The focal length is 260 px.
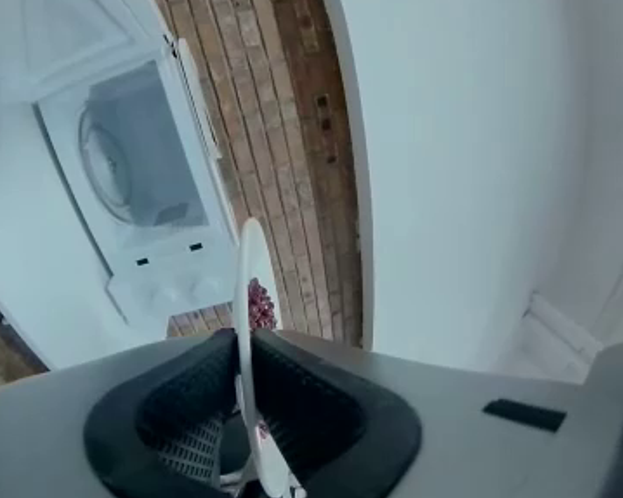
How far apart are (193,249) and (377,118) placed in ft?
1.990

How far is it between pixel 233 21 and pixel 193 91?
47.1cm

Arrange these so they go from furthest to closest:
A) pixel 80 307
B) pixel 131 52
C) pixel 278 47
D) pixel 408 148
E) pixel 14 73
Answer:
pixel 408 148 → pixel 278 47 → pixel 80 307 → pixel 131 52 → pixel 14 73

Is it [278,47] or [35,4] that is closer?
[35,4]

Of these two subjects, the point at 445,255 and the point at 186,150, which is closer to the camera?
the point at 186,150

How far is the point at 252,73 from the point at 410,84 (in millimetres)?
464

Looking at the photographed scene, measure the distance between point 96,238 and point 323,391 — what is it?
44.8cm

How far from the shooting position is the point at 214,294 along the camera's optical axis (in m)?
0.425

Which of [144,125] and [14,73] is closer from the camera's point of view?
[14,73]

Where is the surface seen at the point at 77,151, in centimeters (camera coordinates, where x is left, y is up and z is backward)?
(35.5, 14.0, -27.8)

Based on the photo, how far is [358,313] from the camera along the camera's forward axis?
1275 millimetres

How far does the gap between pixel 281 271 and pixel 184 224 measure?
606mm

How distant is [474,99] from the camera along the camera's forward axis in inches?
30.12

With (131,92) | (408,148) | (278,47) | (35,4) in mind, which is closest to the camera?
(35,4)

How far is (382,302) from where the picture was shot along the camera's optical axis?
108.3cm

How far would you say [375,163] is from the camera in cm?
76.4

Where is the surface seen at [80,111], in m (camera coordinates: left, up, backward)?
(0.382, 0.224, -0.289)

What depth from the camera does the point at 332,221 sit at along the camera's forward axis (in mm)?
978

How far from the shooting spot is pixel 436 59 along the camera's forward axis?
2.159 ft

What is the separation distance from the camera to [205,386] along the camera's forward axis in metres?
0.084

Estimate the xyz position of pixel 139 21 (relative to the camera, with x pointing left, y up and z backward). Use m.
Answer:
(0.165, 0.233, -0.165)

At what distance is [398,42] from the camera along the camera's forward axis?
1.972 feet

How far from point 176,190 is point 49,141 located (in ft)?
1.067
